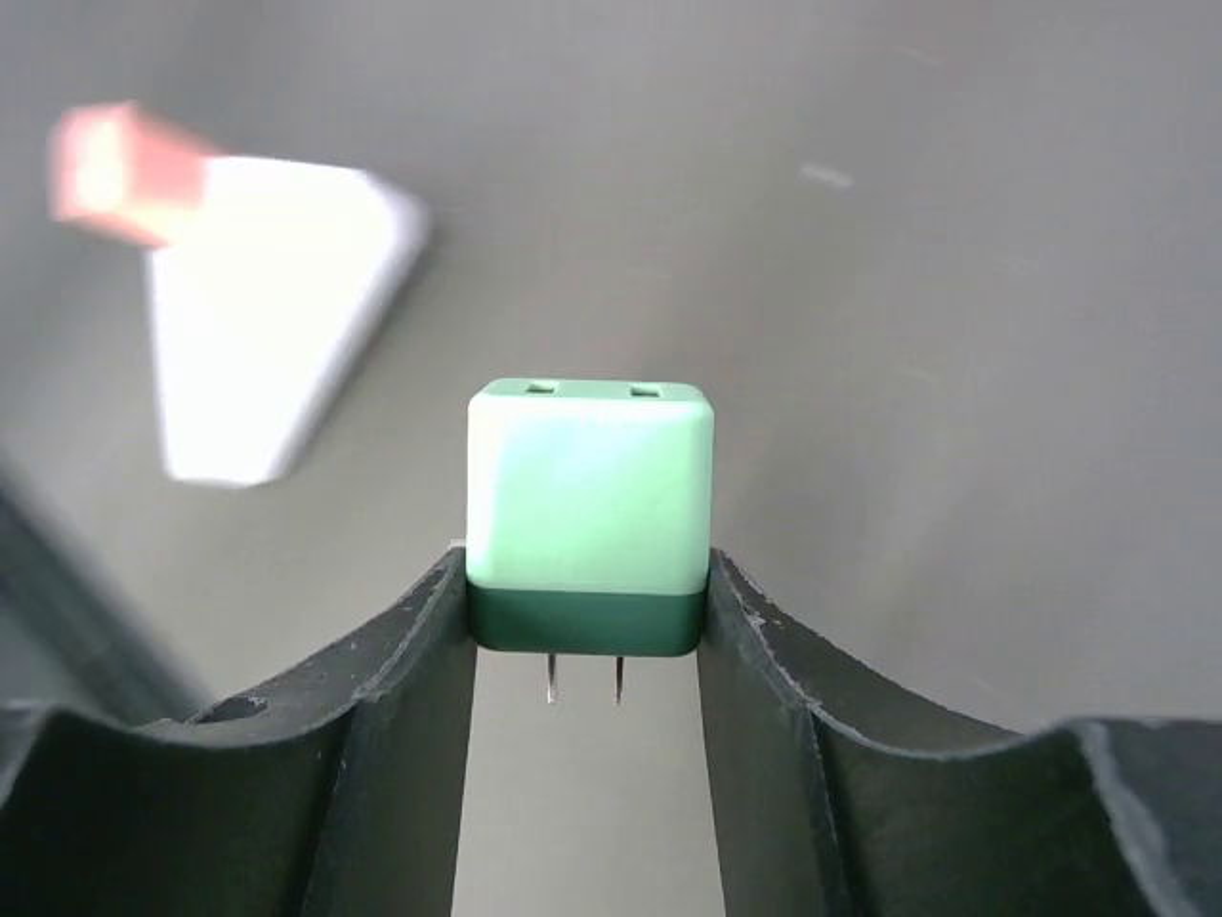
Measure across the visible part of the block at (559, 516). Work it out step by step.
Physical span ~ 4.0 cm
Endpoints: (468, 514), (708, 520)
Apparent span = sqrt((708 - 468)**2 + (520 - 514)**2) = 240 px
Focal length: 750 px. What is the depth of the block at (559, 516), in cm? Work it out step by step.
Depth = focal length * physical span / apparent span = 750 * 4.0 / 240 = 12.5 cm
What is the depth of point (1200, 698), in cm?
19.8
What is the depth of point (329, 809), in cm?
6.1
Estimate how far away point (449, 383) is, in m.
0.297
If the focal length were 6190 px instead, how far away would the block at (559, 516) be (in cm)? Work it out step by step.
Depth = focal length * physical span / apparent span = 6190 * 4.0 / 240 = 103.2 cm
